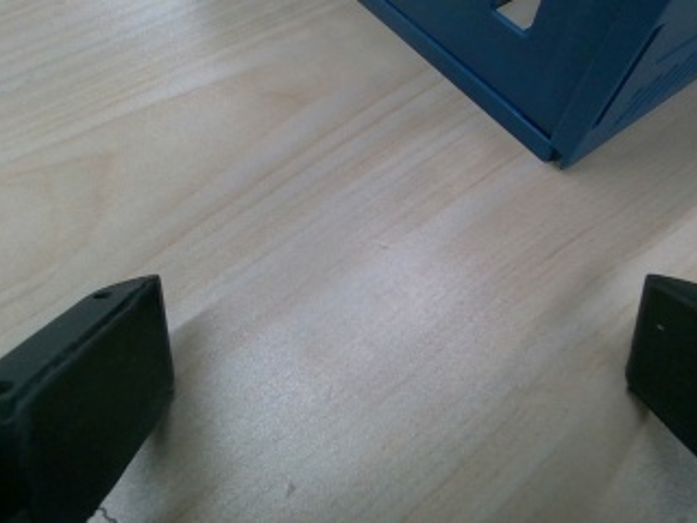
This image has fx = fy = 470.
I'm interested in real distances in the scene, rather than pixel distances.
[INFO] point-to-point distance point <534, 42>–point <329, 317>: 7.8 centimeters.
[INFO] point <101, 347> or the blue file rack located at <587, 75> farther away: The blue file rack located at <587, 75>.
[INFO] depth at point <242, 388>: 10.1 centimeters.
